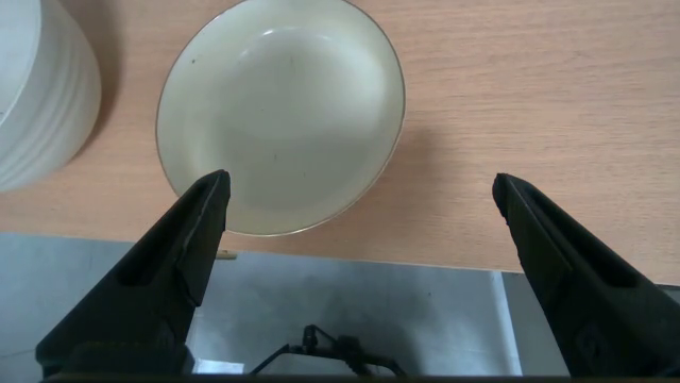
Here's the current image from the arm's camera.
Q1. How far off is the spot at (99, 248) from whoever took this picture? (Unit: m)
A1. 0.684 m

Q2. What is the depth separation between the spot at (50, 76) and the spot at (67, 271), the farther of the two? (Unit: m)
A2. 0.434 m

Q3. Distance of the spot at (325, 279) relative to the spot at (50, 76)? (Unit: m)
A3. 0.872 m

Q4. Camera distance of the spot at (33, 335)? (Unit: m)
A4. 0.572 m

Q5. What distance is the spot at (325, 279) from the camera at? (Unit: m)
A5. 0.991 m

